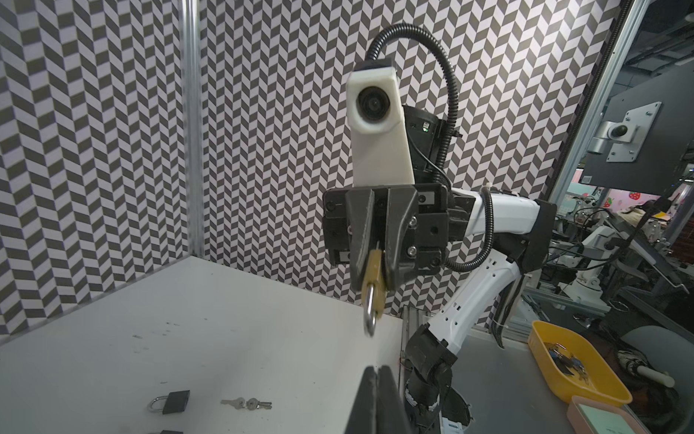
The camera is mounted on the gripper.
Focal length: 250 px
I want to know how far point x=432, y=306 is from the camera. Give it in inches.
30 in
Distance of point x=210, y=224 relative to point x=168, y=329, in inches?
15 in
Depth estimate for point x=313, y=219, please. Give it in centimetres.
80 cm
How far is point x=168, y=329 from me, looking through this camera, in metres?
0.56 m
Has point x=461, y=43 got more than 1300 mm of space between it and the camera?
no
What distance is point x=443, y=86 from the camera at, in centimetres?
63 cm
